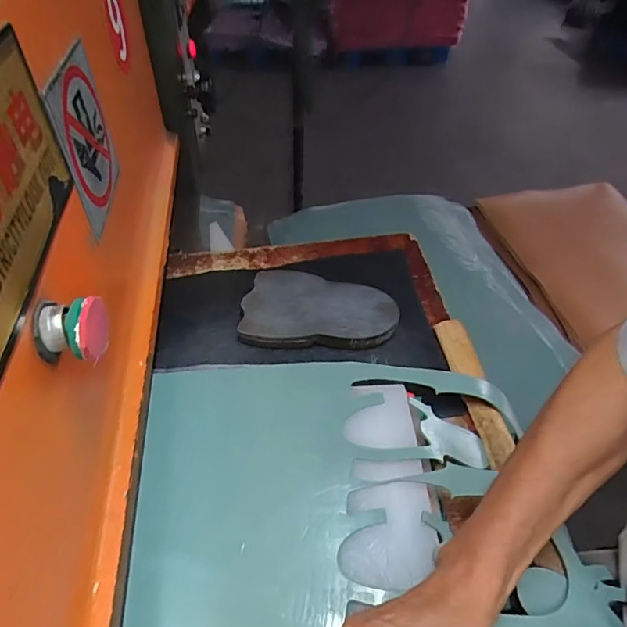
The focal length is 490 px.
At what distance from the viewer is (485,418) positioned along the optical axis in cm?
54.6

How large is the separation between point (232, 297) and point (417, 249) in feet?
0.991

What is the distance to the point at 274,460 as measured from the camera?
0.482 m

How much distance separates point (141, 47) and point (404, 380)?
1.852ft

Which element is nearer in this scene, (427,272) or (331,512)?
(331,512)

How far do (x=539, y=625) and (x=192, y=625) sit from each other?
267 millimetres

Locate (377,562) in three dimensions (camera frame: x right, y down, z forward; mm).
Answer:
(54, 212, 416)

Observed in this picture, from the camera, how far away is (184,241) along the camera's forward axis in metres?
0.794

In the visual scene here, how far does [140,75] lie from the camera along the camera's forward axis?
672mm

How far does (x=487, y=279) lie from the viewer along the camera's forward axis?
4.583ft

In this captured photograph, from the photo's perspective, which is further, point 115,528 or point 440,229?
point 440,229

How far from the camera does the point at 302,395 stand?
0.530 meters

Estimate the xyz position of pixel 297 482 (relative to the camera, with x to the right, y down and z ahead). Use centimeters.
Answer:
(-1.5, 16.1, 46.4)

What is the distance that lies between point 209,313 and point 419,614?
0.452 meters

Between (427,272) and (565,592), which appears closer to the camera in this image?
(565,592)

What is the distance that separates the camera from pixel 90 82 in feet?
1.397

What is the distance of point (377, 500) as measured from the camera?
17.81 inches

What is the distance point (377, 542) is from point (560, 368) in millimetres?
1012

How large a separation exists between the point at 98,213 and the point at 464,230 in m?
1.345

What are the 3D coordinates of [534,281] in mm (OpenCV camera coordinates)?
(696, -102, 1540)

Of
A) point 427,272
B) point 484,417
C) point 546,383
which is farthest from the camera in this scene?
point 546,383

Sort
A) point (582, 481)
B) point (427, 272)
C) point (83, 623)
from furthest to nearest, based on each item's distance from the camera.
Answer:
point (427, 272), point (582, 481), point (83, 623)

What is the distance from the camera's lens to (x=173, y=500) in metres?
0.445
